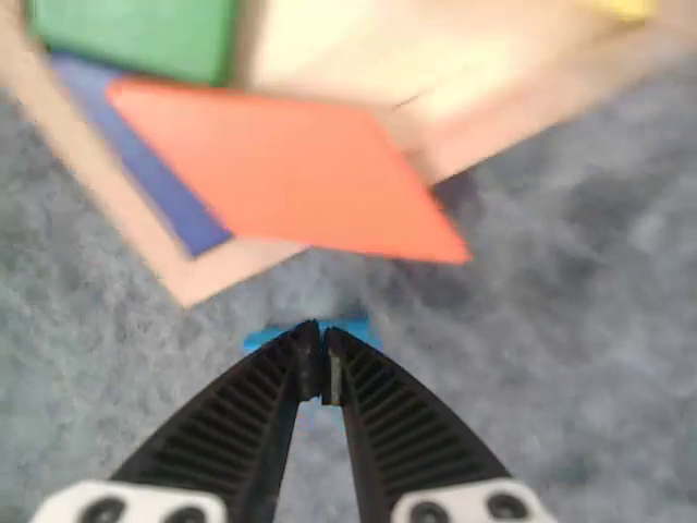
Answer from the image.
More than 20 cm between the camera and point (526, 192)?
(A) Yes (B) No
B
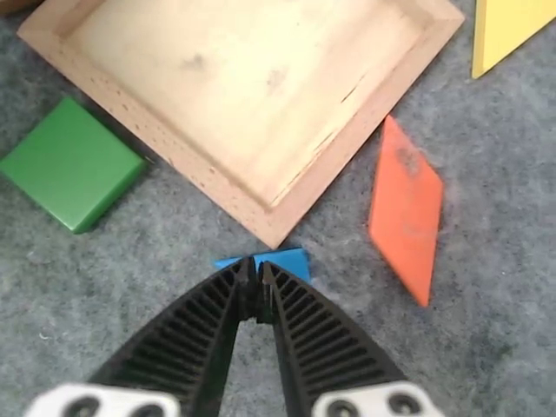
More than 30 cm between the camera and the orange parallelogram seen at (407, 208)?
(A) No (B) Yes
A
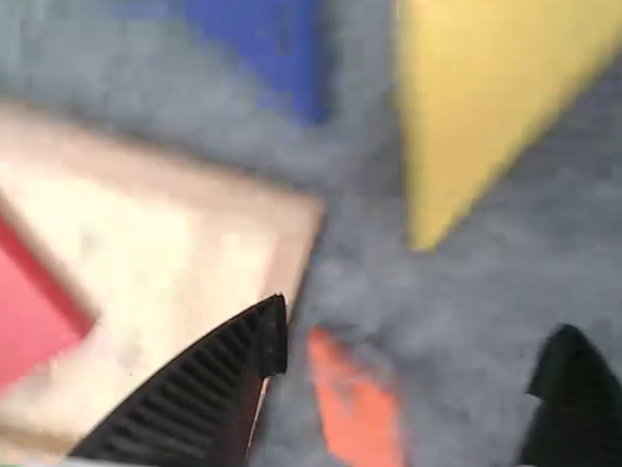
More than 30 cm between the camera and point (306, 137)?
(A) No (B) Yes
A
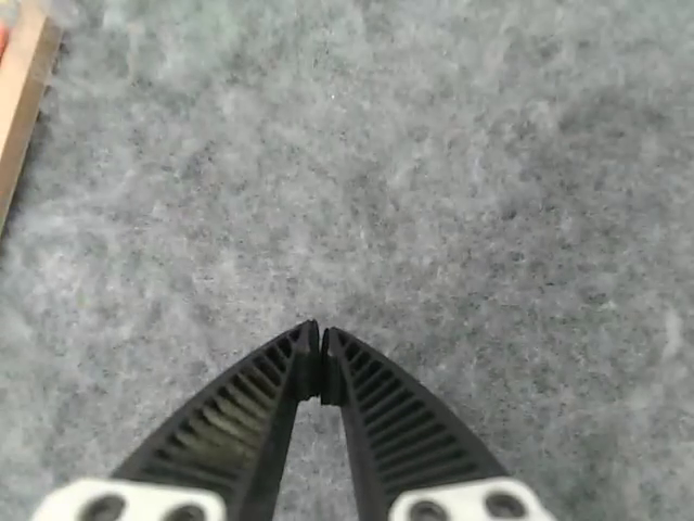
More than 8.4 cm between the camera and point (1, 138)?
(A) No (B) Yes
B
